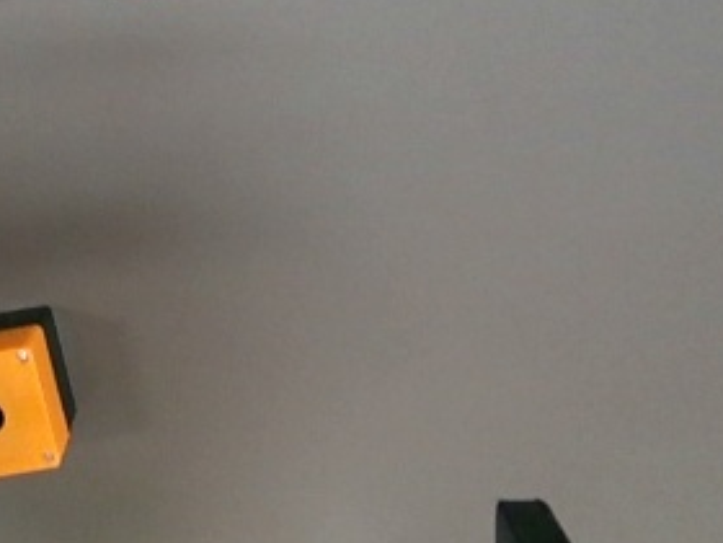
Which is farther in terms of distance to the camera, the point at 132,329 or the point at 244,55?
the point at 132,329

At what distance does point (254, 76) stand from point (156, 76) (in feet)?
0.19

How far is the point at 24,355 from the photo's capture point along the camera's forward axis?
1.848 ft

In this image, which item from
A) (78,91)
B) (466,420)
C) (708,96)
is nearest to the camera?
(78,91)

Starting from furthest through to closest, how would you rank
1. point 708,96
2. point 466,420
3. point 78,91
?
point 466,420 → point 708,96 → point 78,91

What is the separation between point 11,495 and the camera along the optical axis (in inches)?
26.13

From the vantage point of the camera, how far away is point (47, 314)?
2.024 ft

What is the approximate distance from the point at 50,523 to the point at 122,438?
8.1 cm

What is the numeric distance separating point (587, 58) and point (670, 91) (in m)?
0.06

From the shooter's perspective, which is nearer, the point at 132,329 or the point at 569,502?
the point at 132,329

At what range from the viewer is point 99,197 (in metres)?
0.60

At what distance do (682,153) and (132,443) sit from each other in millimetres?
394

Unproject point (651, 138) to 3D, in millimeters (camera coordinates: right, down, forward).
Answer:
(176, -82, 622)

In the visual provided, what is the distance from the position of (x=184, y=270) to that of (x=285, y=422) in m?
0.12

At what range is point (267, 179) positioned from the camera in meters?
0.60

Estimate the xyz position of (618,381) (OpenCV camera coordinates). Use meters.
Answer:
(0.166, 0.069, 0.680)

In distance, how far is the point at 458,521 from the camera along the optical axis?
0.70 metres

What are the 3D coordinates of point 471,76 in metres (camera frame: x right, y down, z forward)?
(0.065, -0.117, 0.596)

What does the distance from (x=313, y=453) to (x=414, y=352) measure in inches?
3.78

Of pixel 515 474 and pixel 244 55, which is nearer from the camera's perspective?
pixel 244 55

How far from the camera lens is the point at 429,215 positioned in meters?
0.62

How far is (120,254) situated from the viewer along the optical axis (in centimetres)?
61.2

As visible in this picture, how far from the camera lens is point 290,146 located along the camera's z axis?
0.60 m
